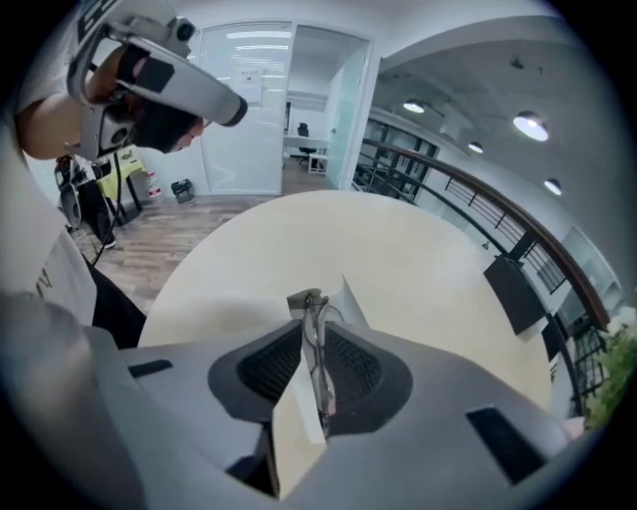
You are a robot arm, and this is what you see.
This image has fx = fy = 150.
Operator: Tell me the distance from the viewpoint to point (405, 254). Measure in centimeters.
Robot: About 29.9 centimeters
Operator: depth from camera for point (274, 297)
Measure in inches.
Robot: About 7.8 inches
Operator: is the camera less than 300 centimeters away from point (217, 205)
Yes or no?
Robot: Yes
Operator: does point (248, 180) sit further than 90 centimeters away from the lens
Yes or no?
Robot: Yes
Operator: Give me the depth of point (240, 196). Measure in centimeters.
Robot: About 193.5 centimeters
